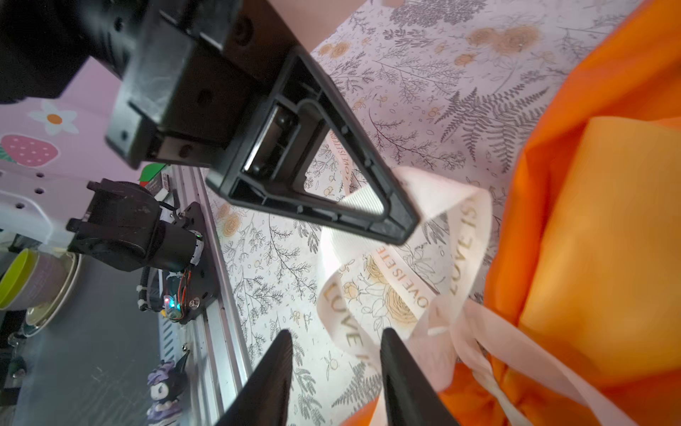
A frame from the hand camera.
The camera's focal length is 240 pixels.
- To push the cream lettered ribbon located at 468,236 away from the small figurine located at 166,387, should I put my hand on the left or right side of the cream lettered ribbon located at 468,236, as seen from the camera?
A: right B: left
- B
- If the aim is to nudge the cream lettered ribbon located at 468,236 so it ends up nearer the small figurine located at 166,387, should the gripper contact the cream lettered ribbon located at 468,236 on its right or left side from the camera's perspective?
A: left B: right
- B
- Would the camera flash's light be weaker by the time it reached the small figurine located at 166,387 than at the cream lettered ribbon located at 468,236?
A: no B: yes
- B
